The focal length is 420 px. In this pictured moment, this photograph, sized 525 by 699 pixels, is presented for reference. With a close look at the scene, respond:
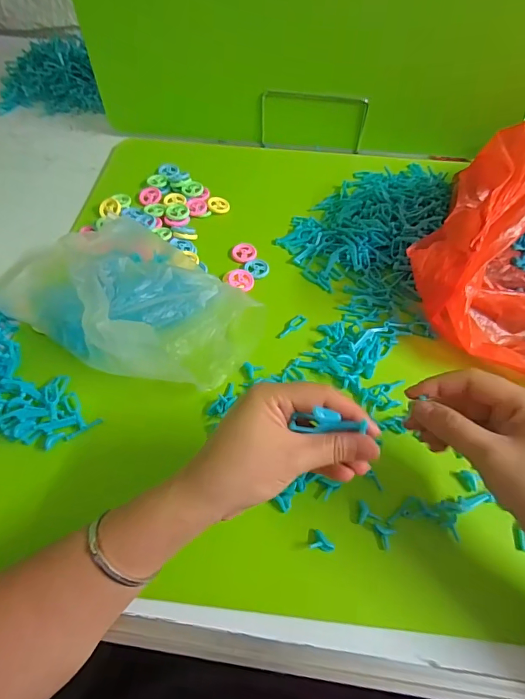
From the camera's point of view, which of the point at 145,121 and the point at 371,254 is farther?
the point at 145,121

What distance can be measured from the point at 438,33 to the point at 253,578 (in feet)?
2.566

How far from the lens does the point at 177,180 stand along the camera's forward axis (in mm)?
550

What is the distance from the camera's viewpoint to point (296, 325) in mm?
447

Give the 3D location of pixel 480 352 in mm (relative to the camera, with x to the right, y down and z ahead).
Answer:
(207, 3, 397)

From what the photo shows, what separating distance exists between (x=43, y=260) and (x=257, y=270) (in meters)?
0.224

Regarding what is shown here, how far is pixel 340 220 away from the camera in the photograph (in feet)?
1.683

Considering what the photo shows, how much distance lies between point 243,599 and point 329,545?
0.075 meters

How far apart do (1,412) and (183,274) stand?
0.685ft

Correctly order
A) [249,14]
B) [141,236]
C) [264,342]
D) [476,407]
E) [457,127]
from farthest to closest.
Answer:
[457,127]
[249,14]
[141,236]
[264,342]
[476,407]

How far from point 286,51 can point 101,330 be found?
591 millimetres

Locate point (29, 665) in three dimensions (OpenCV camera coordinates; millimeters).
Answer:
(-133, 180, 239)

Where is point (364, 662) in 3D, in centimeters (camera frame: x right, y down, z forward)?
(7.6, 23.2, 31.0)

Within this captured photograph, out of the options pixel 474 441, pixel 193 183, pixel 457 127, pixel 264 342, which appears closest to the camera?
pixel 474 441

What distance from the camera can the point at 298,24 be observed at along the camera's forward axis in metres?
0.655

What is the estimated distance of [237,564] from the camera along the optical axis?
319mm

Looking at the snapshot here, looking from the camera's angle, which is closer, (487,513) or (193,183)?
(487,513)

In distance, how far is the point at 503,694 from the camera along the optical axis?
285 mm

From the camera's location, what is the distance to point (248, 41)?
2.129 feet

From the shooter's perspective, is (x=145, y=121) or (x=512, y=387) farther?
(x=145, y=121)

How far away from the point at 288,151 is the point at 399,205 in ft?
0.710

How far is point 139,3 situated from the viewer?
1.762ft

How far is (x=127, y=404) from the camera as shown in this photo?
0.387 meters
